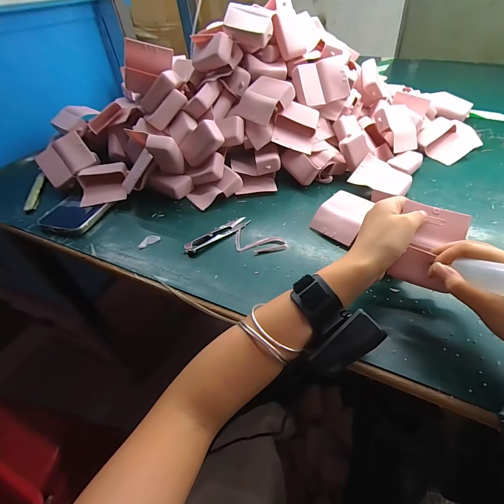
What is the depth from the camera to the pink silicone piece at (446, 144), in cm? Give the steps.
Edge pixels: (423, 153), (468, 125)
Physical size across the view ≈ 10.3 cm
Size in the image = √((468 - 423)² + (153 - 125)²) = 53 px
Focal length ≈ 300 px
Depth = focal length · physical size / size in the image = 300 · 10.3 / 53 = 58.3 cm
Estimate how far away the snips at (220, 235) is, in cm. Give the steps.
Edge pixels: (185, 253), (249, 220)
Physical size across the view ≈ 10.2 cm
Size in the image = √((249 - 185)² + (253 - 220)²) = 72 px
Depth = focal length · physical size / size in the image = 300 · 10.2 / 72 = 42.5 cm
